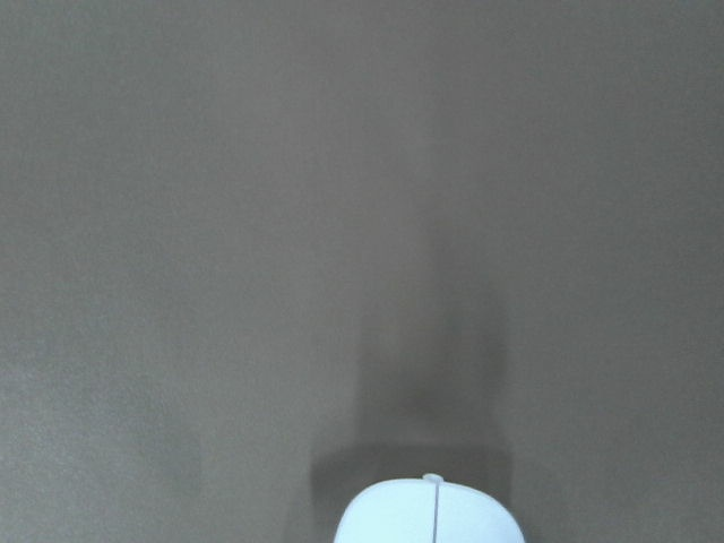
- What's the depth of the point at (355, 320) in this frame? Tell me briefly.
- In camera coordinates, the point at (355, 320) has a depth of 16.1 cm.
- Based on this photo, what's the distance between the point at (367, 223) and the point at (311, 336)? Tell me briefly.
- Straight-line distance, the point at (367, 223) to the point at (311, 336): 3.9 cm.
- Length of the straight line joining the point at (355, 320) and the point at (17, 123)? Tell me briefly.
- Between the point at (355, 320) and the point at (17, 123), the distance is 11.8 cm.
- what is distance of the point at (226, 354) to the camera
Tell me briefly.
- The distance between the lens and the point at (226, 354) is 16.3 cm.
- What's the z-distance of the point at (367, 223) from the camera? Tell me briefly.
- Looking through the camera, the point at (367, 223) is about 15.8 cm away.
